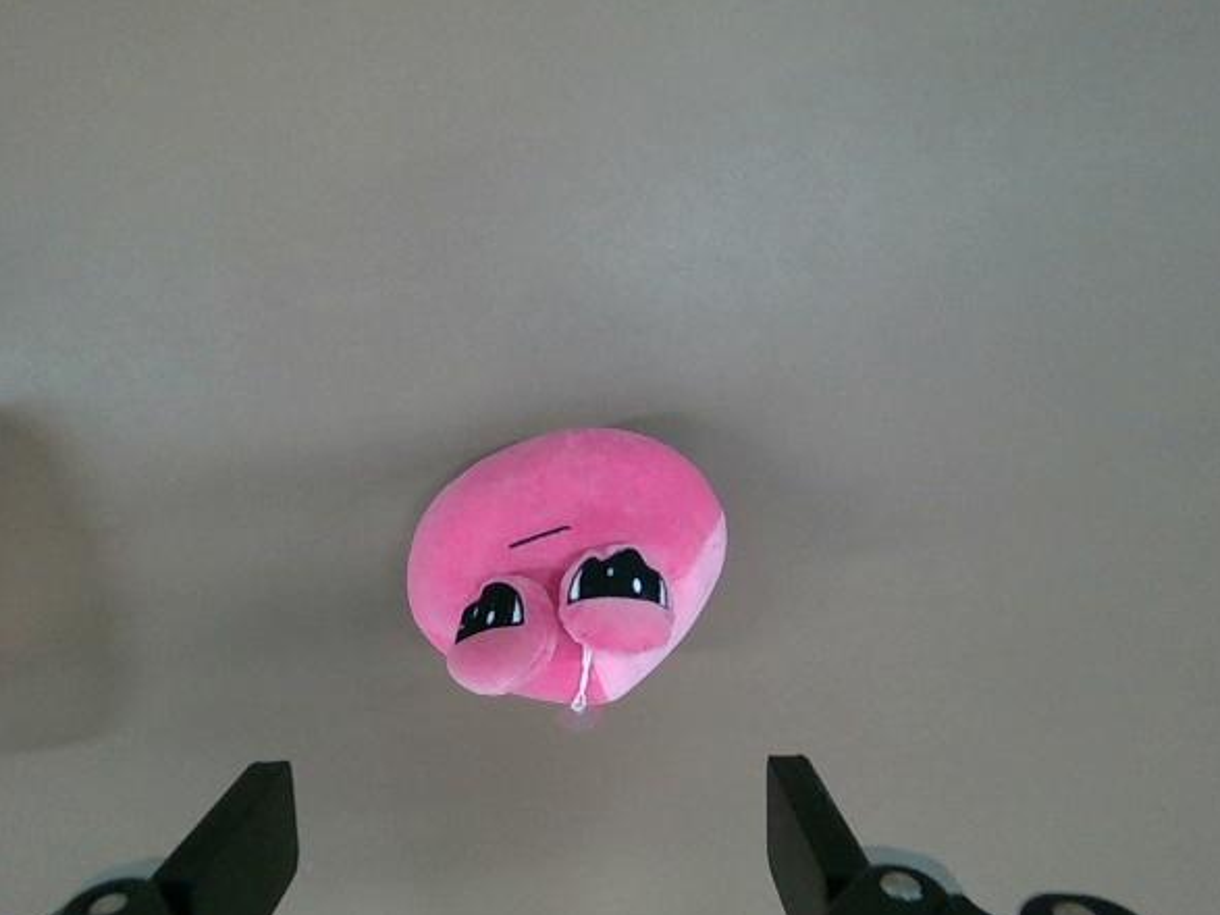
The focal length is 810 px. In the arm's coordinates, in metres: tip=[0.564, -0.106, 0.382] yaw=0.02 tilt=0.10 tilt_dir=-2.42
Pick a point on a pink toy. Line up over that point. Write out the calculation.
Pink toy: pixel (568, 560)
Where the gripper would land: (597, 503)
Offset right in the picture ≈ -0.014 m
Offset up in the picture ≈ -0.026 m
Picture right, in the arm's axes = (cos(yaw), sin(yaw)) = (cos(0.02), sin(0.02)) = (1.000, 0.020)
Picture up, in the arm's axes = (-sin(yaw), cos(yaw)) = (-0.020, 1.000)
Move = offset right × picture right + offset up × picture up = -0.014 × (1.000, 0.020) + (-0.026) × (-0.020, 1.000) = (-0.013, -0.026) m
Goal = tip + move = (0.564, -0.106) + (-0.013, -0.026) = (0.551, -0.132) m
Length of the move = √((-0.013)² + (-0.026)²) = 0.029 m
Already lined up (within 0.02 m)? 0.029 ≥ 0.02, so no
